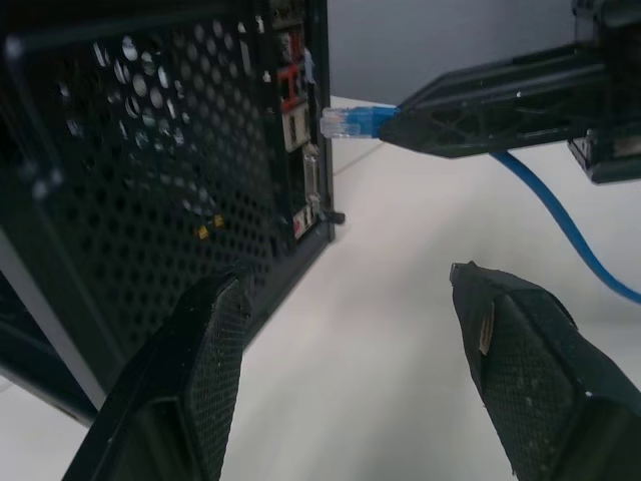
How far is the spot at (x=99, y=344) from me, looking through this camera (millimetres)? about 137 mm
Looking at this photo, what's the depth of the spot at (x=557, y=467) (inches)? about 2.4 in
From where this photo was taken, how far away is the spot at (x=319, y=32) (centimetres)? about 21.8 cm
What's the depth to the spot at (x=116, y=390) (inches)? about 2.4 in
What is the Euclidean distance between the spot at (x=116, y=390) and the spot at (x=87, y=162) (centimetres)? about 8.7 cm
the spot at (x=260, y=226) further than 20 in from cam no
